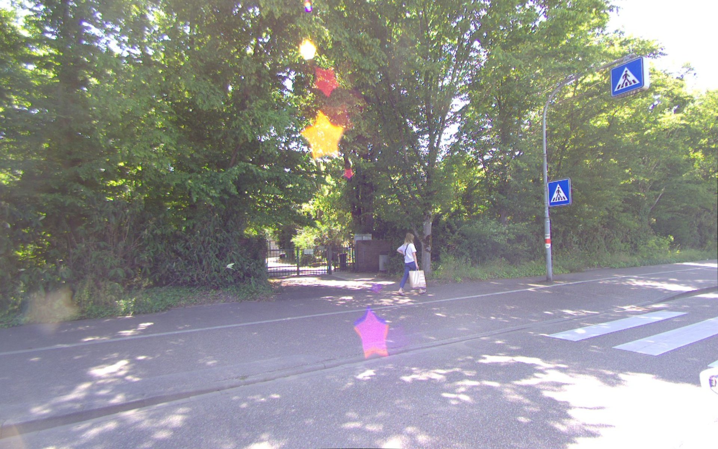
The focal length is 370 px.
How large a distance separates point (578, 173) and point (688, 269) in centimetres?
663

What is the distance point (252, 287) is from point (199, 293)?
4.76ft

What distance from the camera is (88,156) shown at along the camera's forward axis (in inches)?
351

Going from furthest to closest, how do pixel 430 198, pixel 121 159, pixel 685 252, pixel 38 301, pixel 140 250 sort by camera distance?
pixel 685 252, pixel 430 198, pixel 140 250, pixel 121 159, pixel 38 301

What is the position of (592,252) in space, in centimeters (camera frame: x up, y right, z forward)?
(-113, 1059, 1690)

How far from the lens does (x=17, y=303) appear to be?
22.0 ft

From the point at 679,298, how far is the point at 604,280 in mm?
2342

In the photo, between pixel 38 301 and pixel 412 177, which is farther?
pixel 412 177

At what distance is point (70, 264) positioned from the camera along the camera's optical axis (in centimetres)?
886

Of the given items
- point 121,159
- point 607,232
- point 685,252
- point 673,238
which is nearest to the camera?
point 121,159

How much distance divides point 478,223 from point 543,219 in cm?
575

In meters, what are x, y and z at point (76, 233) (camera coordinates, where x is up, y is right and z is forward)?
(-0.14, -6.46, 8.34)

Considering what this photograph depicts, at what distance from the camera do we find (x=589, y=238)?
17800mm

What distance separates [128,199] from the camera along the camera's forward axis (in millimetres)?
9462

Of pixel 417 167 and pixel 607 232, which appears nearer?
pixel 417 167

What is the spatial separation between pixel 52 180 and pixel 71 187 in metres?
2.84

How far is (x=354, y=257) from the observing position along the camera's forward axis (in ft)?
59.8

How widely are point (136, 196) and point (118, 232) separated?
0.96 metres

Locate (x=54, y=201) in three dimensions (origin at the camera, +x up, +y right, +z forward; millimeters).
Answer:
(515, -6504, 7806)

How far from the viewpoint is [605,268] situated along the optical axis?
49.2 ft

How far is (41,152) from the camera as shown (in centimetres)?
894

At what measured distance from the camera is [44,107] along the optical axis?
8070mm

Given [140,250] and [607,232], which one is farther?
[607,232]
